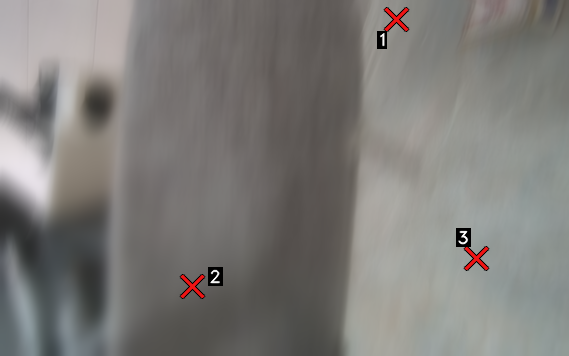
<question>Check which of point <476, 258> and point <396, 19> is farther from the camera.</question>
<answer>point <396, 19></answer>
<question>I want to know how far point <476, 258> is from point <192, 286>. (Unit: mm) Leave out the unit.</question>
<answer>270</answer>
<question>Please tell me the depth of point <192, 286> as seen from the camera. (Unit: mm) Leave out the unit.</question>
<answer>67</answer>
